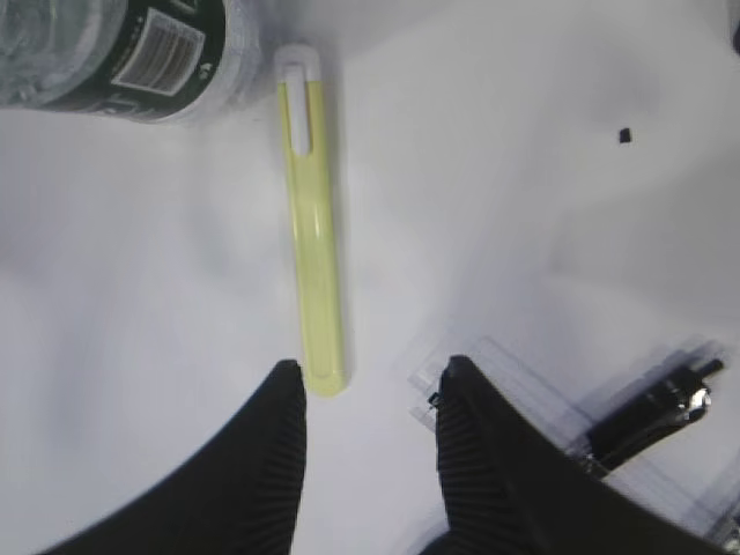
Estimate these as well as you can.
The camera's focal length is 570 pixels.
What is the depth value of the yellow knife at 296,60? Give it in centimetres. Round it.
Seen from the camera, the yellow knife at 296,60 lies at a depth of 20 cm.

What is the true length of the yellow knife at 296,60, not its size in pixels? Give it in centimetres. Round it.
Based on the photo, the length of the yellow knife at 296,60 is estimated at 13 cm.

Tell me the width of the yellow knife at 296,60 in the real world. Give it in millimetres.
A gripper closing on the yellow knife at 296,60 needs an opening of about 14 mm.

